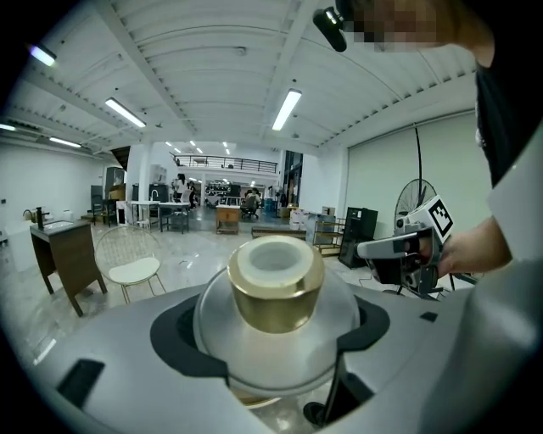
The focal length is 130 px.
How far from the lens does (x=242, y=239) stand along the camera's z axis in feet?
10.42

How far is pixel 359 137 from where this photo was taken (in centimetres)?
225.3

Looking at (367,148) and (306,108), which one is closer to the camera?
(306,108)

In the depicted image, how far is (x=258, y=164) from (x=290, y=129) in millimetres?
3778

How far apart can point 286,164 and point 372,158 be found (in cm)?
484.4

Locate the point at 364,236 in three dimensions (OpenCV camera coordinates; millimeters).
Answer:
(1567, 299, 1949)

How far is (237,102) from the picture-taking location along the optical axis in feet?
6.50

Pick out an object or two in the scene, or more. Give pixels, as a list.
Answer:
- container (276, 285)

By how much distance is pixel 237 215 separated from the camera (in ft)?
11.10

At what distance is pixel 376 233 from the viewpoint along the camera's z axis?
2.16 meters

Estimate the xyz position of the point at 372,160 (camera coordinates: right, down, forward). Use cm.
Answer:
(210.6, -127.0, 222.2)

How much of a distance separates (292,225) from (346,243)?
79.55 inches

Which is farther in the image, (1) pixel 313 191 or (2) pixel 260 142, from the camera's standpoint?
(1) pixel 313 191

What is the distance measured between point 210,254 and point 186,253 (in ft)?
1.54

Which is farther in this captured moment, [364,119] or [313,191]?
[313,191]

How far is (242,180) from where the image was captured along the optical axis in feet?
21.25

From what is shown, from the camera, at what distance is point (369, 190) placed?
2345 millimetres

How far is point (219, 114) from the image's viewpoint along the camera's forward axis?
235.5 centimetres
